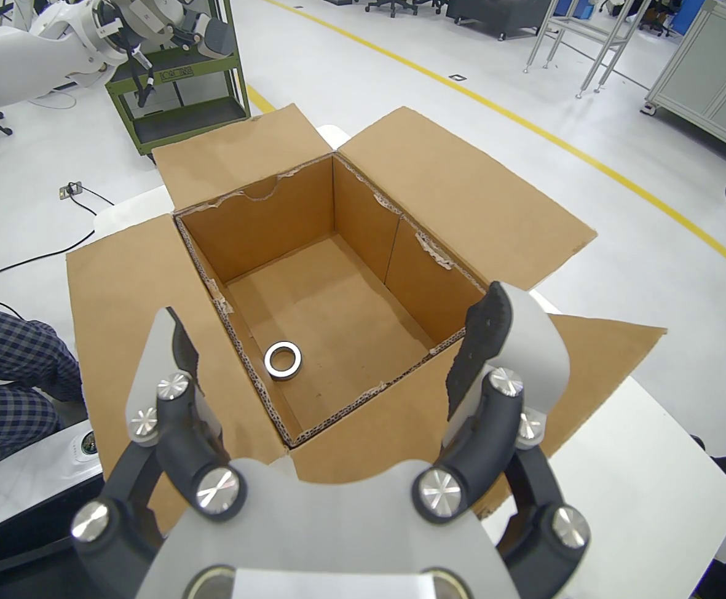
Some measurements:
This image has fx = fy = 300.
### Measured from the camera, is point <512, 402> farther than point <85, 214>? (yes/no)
no

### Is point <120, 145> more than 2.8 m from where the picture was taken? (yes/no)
no

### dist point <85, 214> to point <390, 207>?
1.61 m

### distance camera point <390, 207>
0.36 m

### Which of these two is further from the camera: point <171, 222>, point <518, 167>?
point <518, 167>

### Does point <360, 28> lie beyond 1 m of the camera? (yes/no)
yes

